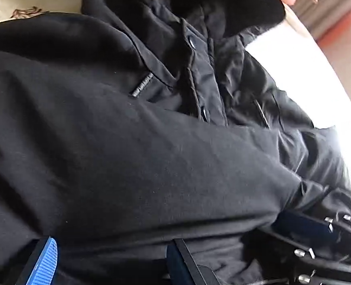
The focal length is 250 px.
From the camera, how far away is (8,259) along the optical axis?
0.259 feet

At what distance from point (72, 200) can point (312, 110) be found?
1.799ft

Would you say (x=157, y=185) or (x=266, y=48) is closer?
(x=157, y=185)

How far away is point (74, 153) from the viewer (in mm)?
104

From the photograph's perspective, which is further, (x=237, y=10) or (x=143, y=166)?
(x=237, y=10)

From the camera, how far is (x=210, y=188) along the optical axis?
0.438 ft

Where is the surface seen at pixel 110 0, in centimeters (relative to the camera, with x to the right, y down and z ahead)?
(-5.8, -15.1, 22.6)

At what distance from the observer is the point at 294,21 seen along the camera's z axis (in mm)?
845

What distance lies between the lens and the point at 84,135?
107 mm

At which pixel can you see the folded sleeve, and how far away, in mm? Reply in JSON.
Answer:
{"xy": [99, 161], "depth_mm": 109}

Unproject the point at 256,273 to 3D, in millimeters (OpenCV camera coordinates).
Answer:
(60, 84, 147)

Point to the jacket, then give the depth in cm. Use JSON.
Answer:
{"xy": [38, 153], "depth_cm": 9.8}

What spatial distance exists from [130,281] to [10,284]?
0.214 feet

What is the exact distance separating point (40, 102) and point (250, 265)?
160 millimetres

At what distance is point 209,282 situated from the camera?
81 mm

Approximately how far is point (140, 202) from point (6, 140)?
0.069 metres

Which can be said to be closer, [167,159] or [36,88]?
[36,88]

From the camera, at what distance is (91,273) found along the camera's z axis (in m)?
0.105

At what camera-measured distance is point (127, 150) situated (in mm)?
115
